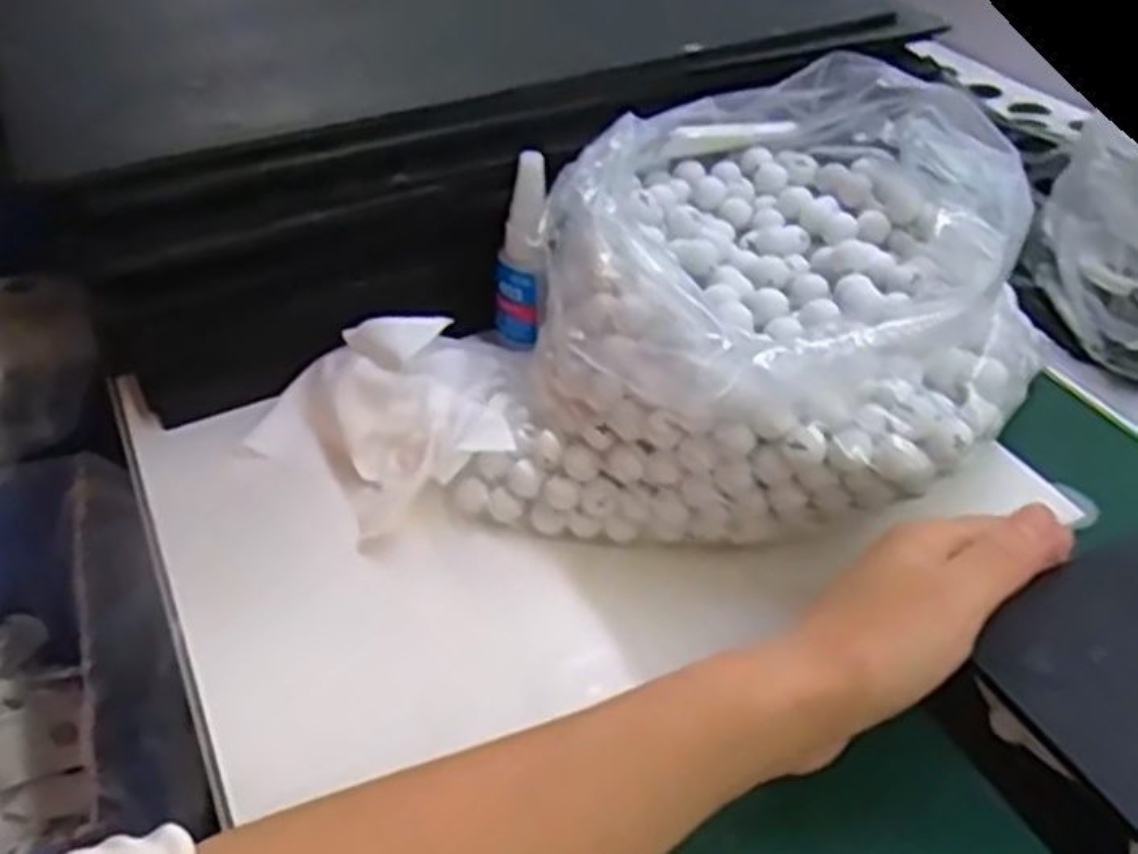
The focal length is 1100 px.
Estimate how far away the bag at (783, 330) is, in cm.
49.9
